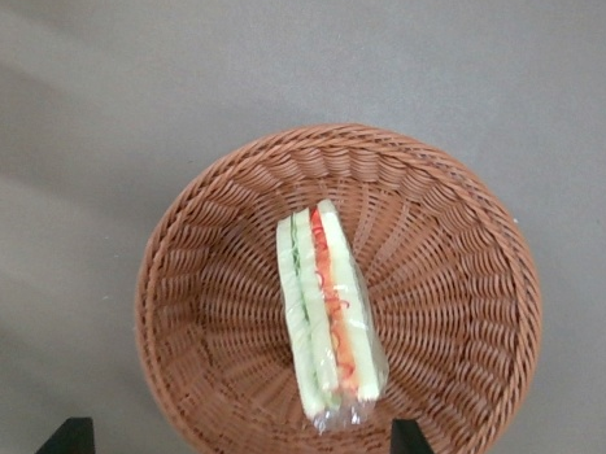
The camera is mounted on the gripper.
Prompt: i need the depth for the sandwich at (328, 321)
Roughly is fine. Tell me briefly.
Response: Around 12 inches.

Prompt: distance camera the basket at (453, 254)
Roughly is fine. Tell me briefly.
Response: Around 16 inches.

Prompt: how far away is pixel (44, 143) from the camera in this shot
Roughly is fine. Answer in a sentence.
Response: I'd say 16 inches.

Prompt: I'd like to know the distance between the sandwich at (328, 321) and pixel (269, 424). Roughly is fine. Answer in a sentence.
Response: I'd say 6 inches.

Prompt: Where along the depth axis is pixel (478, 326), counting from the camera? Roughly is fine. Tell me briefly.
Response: Looks like 15 inches.

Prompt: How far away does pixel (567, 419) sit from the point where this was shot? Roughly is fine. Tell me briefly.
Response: Maybe 16 inches.

